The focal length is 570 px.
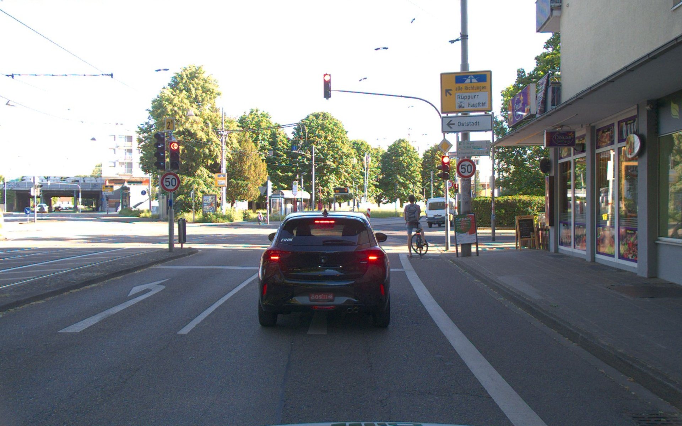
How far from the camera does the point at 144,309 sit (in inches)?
334

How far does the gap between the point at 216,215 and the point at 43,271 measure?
42554 mm

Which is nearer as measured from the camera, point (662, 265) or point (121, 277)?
point (662, 265)

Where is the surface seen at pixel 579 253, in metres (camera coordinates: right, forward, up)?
(6.11, 15.04, -1.10)

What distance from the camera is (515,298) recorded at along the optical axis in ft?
31.1

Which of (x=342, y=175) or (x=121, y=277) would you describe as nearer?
(x=121, y=277)

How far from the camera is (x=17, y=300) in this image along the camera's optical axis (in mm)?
8501

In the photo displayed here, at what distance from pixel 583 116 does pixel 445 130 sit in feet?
17.8

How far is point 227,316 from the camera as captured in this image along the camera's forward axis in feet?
25.9

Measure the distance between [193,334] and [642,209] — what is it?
8.67m

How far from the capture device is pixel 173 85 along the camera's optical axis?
199 feet

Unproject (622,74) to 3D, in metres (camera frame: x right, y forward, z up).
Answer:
(4.05, 8.43, 1.89)

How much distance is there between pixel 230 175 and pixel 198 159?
9.17 metres

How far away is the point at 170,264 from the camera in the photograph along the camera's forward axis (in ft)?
48.3

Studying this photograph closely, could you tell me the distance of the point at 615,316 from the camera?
24.0 feet

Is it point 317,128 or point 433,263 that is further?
point 317,128

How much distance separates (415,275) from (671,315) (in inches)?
246

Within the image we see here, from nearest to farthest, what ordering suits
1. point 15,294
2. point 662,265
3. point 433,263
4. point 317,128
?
point 15,294, point 662,265, point 433,263, point 317,128

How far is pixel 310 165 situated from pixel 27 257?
189ft

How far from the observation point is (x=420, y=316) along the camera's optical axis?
8.19 metres

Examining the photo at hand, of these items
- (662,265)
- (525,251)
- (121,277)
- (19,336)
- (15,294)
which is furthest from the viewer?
(525,251)

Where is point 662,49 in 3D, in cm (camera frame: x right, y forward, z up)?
(394, 716, 190)

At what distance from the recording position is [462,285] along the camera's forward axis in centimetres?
1121
